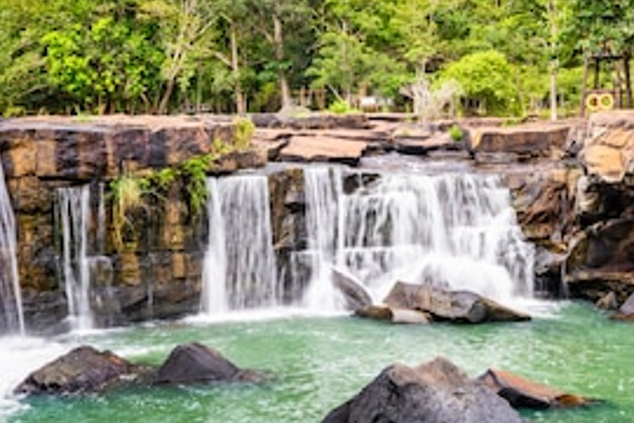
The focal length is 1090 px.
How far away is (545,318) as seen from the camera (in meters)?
20.8

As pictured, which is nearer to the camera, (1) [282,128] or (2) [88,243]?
(2) [88,243]

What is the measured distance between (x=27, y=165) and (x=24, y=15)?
27127 mm

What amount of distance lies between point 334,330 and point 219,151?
5.17 metres

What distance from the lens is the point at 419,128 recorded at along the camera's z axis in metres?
30.0

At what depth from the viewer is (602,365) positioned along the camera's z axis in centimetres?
1634

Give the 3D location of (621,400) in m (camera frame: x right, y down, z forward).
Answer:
(4.04, 2.51, 14.13)

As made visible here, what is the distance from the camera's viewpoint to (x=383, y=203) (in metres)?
23.9

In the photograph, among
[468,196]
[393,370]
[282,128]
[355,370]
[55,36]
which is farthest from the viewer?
[55,36]

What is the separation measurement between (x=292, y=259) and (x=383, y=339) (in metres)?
4.93

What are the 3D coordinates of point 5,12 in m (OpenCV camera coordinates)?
(-12.66, -8.08, 45.95)

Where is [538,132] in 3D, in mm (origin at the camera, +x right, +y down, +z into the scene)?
(5599, -1987, 27193)

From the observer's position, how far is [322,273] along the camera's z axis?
23.4 m

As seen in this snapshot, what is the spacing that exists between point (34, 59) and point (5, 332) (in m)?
24.6

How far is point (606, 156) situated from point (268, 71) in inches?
1087

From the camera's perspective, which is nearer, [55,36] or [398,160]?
[398,160]

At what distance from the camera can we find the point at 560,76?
40689mm

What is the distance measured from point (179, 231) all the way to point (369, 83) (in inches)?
947

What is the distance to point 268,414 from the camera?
541 inches

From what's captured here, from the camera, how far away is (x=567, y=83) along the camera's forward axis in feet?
137

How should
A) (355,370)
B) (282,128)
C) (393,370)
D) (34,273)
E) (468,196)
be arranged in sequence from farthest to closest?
(282,128) → (468,196) → (34,273) → (355,370) → (393,370)

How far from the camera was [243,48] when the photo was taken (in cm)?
4792

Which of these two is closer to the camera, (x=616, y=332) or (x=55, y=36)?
(x=616, y=332)
